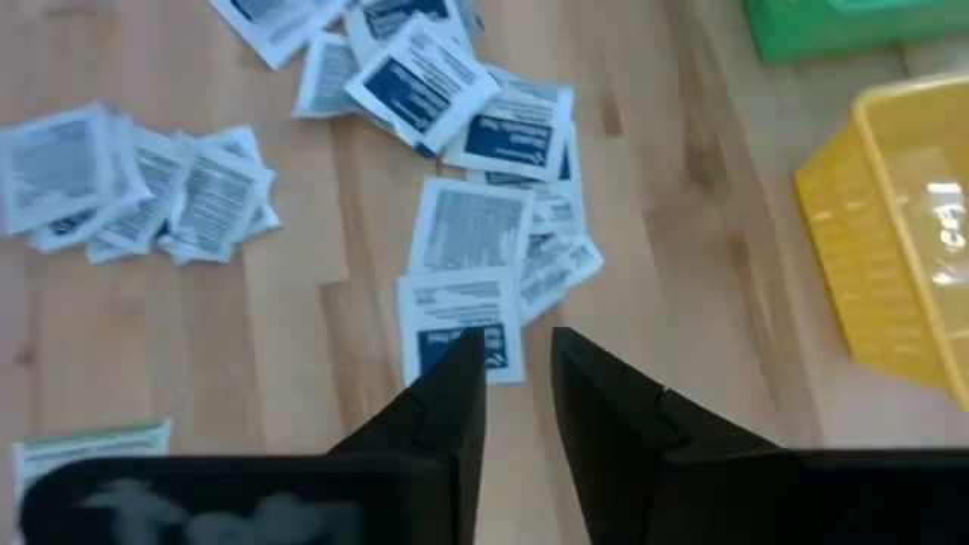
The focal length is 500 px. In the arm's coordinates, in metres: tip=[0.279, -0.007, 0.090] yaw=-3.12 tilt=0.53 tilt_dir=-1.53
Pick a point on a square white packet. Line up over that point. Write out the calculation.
Square white packet: pixel (421, 85)
Going straight down, the gripper lands at: (509, 357)
Error right in the picture ~ -0.037 m
Error up in the picture ~ 0.117 m
Picture right, in the arm's axes = (cos(yaw), sin(yaw)) = (cos(-3.12), sin(-3.12)) = (-1.000, -0.022)
Picture up, in the arm's axes = (-sin(yaw), cos(yaw)) = (0.022, -1.000)
Move = error right * picture right + error up * picture up = -0.037 * (-1.000, -0.022) + 0.117 * (0.022, -1.000) = (0.040, -0.116) m
New position = tip + move = (0.279, -0.007) + (0.040, -0.116) = (0.319, -0.123) m
Length of the move = sqrt(0.040**2 + (-0.116)**2) = 0.123 m
Lined up to begin with (within 0.02 m)? 0.123 >= 0.02, so no
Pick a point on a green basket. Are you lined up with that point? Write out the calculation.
Green basket: pixel (803, 28)
Going straight down, the gripper lands at: (509, 357)
Error right in the picture ~ 0.126 m
Error up in the picture ~ 0.137 m
Picture right, in the arm's axes = (cos(yaw), sin(yaw)) = (cos(-3.12), sin(-3.12)) = (-1.000, -0.022)
Picture up, in the arm's axes = (-sin(yaw), cos(yaw)) = (0.022, -1.000)
Move = error right * picture right + error up * picture up = 0.126 * (-1.000, -0.022) + 0.137 * (0.022, -1.000) = (-0.123, -0.140) m
New position = tip + move = (0.279, -0.007) + (-0.123, -0.140) = (0.156, -0.147) m
Length of the move = sqrt((-0.123)**2 + (-0.140)**2) = 0.186 m
Lined up (within 0.02 m)? 0.186 >= 0.02, so no
